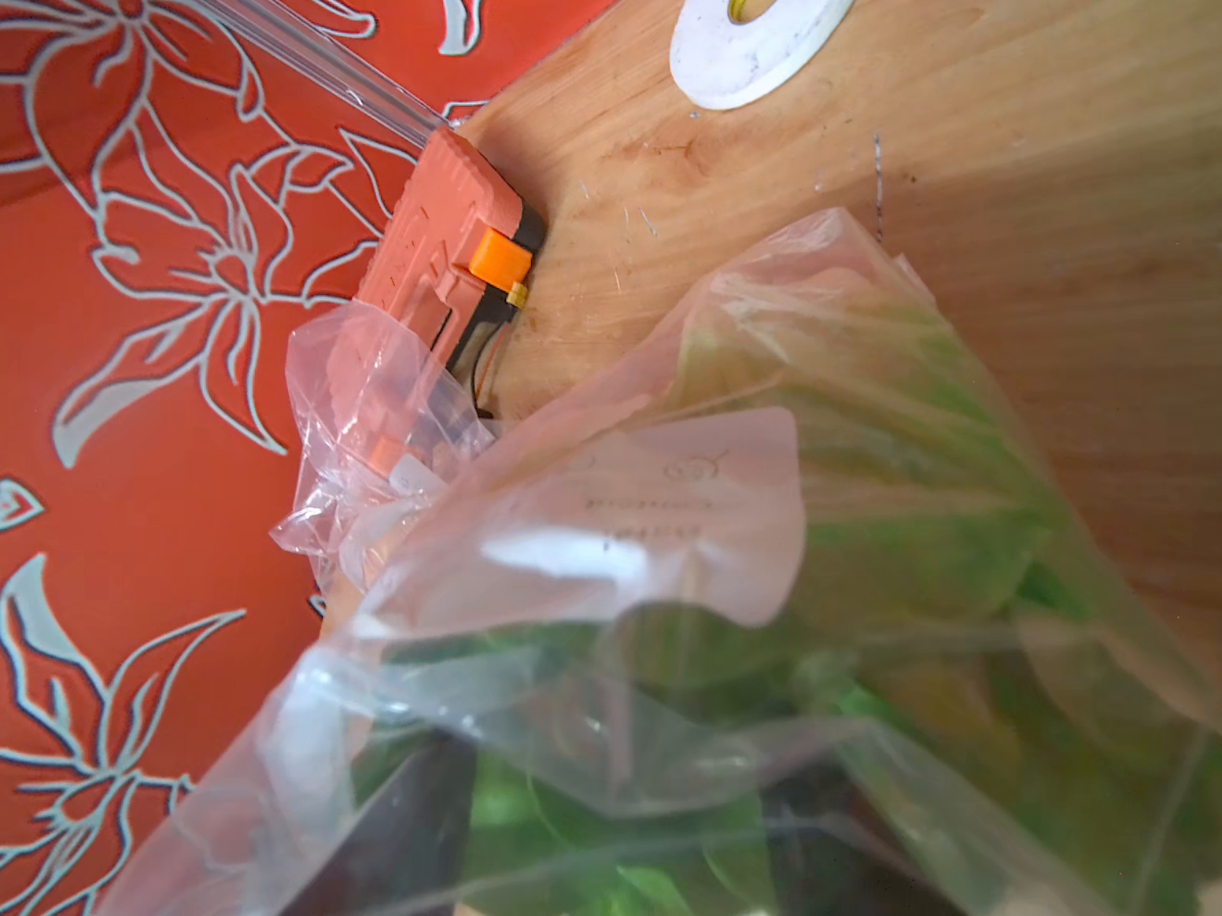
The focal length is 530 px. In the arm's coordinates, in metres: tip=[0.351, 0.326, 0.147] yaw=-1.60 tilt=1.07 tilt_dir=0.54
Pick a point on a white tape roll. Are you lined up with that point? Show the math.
White tape roll: pixel (729, 61)
Spot straight below the gripper: (893, 698)
Error right in the picture ≈ -0.030 m
Error up in the picture ≈ 0.300 m
Picture right, in the arm's axes = (cos(yaw), sin(yaw)) = (cos(-1.60), sin(-1.60)) = (-0.029, -1.000)
Picture up, in the arm's axes = (-sin(yaw), cos(yaw)) = (1.000, -0.029)
Move = error right × picture right + error up × picture up = -0.030 × (-0.029, -1.000) + 0.300 × (1.000, -0.029) = (0.301, 0.021) m
Target = tip + move = (0.351, 0.326) + (0.301, 0.021) = (0.652, 0.347) m
Distance to move = √(0.301² + 0.021²) = 0.302 m
Lined up (within 0.02 m)? 0.302 ≥ 0.02, so no
